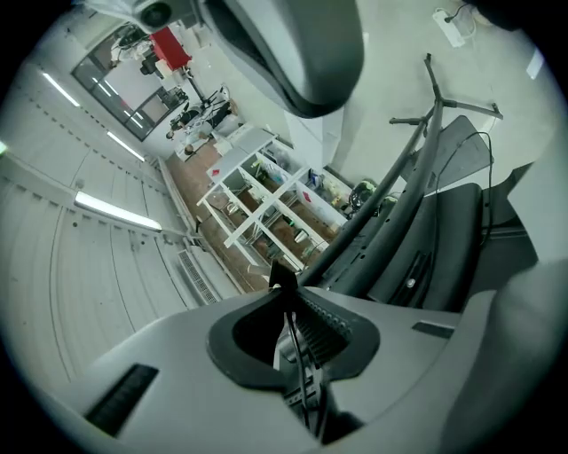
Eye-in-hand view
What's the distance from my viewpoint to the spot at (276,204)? 204.8 cm.
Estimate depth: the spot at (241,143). 243.8 cm.
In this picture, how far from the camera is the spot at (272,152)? 219.3 cm.
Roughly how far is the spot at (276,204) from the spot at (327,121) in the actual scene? 131.7 cm.
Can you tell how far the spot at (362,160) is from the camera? 141.9 cm.
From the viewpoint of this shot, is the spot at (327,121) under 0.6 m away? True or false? False.
